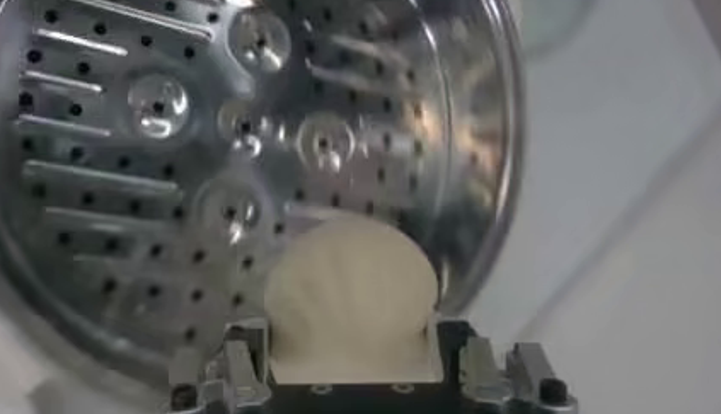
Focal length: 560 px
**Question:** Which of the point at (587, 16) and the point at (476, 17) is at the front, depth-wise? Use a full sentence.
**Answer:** Of the point at (587, 16) and the point at (476, 17), the camera is closer to the point at (476, 17).

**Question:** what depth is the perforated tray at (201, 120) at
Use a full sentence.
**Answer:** The perforated tray at (201, 120) has a depth from the camera of 31.8 cm.

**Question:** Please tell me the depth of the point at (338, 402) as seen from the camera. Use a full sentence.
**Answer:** In camera coordinates, the point at (338, 402) has a depth of 15.5 cm.

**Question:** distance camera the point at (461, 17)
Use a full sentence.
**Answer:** Looking through the camera, the point at (461, 17) is about 33.5 cm away.

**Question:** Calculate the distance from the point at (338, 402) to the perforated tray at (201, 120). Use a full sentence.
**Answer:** The distance separating the point at (338, 402) and the perforated tray at (201, 120) is roughly 21.2 cm.

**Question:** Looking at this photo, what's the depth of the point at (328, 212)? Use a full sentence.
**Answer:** Relative to the camera, the point at (328, 212) sits at a depth of 35.3 cm.

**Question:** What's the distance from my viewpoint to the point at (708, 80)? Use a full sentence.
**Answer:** The point at (708, 80) appears at a camera distance of 69.8 cm.

